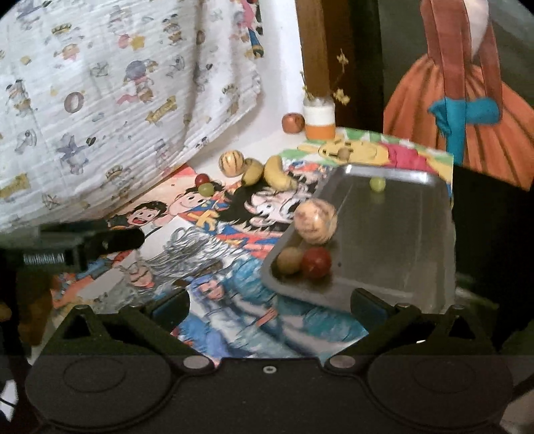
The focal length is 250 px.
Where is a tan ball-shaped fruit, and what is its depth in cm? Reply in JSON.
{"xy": [289, 260], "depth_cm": 26.3}
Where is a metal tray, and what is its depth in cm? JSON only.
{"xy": [417, 254], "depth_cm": 25.4}
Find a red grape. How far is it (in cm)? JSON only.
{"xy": [201, 180], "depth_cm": 45.4}
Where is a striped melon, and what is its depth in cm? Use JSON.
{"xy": [315, 222], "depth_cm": 27.4}
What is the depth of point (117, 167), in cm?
37.2
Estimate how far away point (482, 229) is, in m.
0.679
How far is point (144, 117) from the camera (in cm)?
37.7
